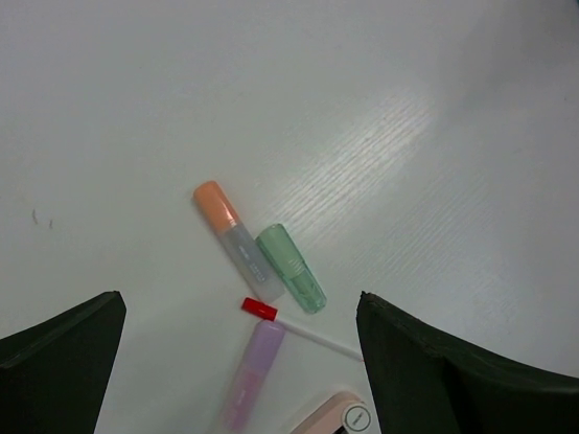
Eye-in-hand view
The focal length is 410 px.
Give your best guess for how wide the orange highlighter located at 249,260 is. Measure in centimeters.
2.4 centimeters
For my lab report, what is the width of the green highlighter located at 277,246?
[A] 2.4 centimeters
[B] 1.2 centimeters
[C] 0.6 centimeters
A
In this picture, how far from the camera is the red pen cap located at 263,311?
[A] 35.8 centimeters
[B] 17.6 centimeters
A
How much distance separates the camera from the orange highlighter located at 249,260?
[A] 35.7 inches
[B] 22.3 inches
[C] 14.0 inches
C
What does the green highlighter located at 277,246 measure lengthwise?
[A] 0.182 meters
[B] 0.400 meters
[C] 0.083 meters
C
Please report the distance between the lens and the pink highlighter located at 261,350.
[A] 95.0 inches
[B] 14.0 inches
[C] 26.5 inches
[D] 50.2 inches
B
